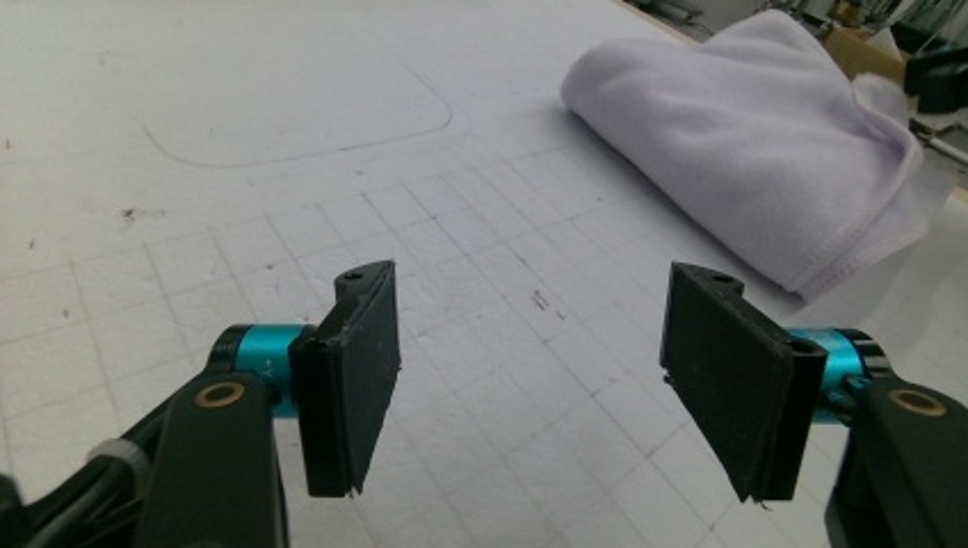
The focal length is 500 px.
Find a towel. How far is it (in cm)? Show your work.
Location: (754, 149)
Edge pixels: (658, 41), (908, 243)
Apparent size = √((908 - 658)² + (243 - 41)²) = 321 px
Physical size ≈ 15.7 cm
Distance from the camera = focal length · physical size / apparent size = 500 · 15.7 / 321 = 24.5 cm
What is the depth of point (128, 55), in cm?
23.6
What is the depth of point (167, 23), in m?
0.27
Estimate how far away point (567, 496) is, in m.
0.13
